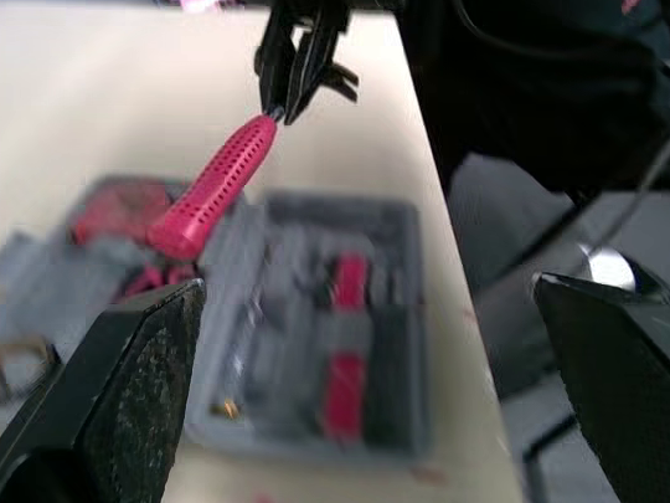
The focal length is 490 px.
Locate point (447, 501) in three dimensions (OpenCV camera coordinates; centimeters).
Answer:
(5.1, 11.4, 22.4)

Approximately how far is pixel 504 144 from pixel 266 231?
27.76 inches

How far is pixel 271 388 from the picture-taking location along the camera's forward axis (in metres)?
0.247

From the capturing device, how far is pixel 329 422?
0.767 ft

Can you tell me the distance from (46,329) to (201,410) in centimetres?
10.3

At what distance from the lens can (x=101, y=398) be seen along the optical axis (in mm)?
59

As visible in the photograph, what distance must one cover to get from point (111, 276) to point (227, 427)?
129 mm

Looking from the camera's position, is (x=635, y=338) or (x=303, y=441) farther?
(x=303, y=441)

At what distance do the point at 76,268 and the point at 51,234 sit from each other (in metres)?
0.036

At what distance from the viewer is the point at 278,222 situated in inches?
13.14

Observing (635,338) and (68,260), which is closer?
(635,338)

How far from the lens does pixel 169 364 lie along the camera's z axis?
8.1 cm

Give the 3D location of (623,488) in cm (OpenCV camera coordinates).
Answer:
(4.4, 3.6, 7.5)

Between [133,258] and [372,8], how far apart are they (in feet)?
0.674

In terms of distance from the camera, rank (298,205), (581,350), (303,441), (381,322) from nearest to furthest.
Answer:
(581,350)
(303,441)
(381,322)
(298,205)

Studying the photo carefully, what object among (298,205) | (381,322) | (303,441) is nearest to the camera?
(303,441)

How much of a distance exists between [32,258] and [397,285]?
22.7cm

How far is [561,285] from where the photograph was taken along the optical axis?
9.4 cm

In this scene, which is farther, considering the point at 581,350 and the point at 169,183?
the point at 169,183

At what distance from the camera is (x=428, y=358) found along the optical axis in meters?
0.277

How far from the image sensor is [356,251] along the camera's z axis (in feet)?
1.044

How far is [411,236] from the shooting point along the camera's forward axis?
1.079 ft

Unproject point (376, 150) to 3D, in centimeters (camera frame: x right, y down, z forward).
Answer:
(3.7, -8.8, 43.1)
